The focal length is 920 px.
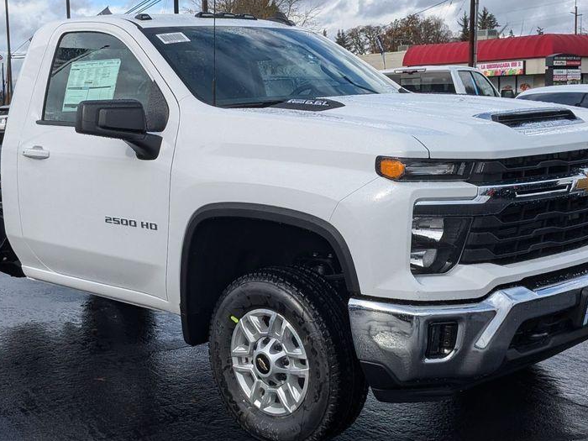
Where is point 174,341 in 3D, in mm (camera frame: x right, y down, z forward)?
(-821, 829, 6271)

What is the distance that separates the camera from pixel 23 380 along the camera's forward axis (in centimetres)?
545

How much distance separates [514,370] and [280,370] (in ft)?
3.33

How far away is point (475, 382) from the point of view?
3.80m

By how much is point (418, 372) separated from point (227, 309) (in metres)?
1.04

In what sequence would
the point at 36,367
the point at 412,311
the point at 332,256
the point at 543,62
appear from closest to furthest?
the point at 412,311 < the point at 332,256 < the point at 36,367 < the point at 543,62

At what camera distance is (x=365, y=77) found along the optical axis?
553 cm

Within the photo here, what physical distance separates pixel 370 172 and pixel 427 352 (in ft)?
2.46

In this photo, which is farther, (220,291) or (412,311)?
(220,291)

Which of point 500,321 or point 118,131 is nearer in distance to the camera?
point 500,321

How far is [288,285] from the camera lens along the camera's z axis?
13.2 feet

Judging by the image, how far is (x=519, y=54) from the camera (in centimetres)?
5443

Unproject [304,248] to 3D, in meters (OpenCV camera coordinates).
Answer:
(0.05, 0.13, 4.46)

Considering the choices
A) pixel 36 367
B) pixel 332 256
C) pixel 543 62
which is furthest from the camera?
pixel 543 62

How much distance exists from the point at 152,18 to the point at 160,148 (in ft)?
3.35

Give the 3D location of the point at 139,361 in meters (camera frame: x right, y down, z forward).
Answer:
(-0.98, 0.90, 5.80)

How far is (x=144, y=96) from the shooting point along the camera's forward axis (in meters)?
4.79

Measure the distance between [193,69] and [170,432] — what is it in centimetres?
187

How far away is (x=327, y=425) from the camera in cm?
400

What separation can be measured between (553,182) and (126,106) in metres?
1.98

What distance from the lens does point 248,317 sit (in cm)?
424

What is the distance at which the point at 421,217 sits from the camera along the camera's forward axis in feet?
12.0

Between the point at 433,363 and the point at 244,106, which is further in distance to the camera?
the point at 244,106
